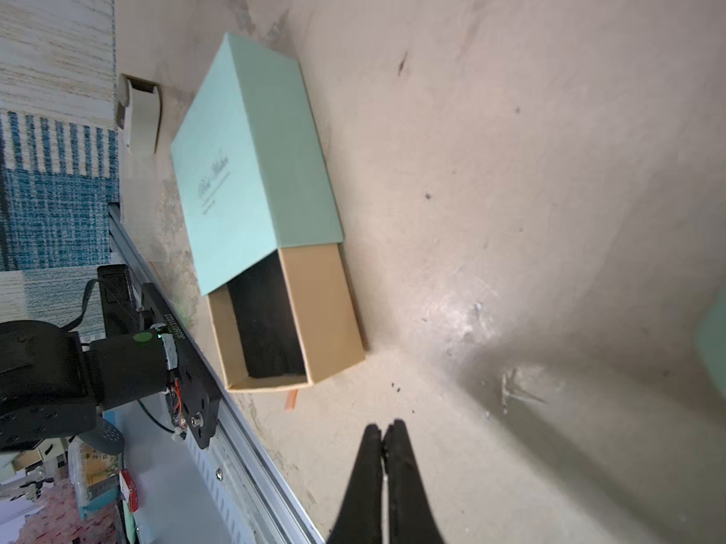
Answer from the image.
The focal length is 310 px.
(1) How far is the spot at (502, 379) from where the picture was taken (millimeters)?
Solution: roughly 105 millimeters
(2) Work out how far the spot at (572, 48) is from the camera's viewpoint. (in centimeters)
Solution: roughly 8.0 centimeters
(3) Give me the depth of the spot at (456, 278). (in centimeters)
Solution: roughly 11.1 centimeters
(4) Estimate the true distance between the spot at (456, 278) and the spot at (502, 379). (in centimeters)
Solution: roughly 3.7 centimeters
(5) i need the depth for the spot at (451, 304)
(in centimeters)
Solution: roughly 11.4 centimeters
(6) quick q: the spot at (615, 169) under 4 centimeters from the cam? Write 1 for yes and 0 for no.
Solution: 0
